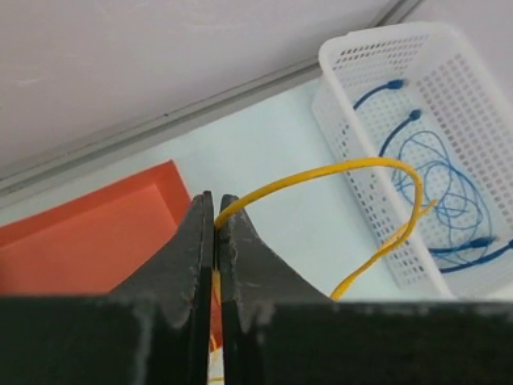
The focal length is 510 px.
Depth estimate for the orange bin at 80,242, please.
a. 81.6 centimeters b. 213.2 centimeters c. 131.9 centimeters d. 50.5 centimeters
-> d
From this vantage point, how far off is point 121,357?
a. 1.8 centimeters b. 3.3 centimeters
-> b
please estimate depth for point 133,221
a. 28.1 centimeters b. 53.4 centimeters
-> b
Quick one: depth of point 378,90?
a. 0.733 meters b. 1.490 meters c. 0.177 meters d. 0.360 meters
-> a
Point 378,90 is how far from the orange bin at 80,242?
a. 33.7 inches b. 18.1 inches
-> b
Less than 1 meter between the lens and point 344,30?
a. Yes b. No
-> a
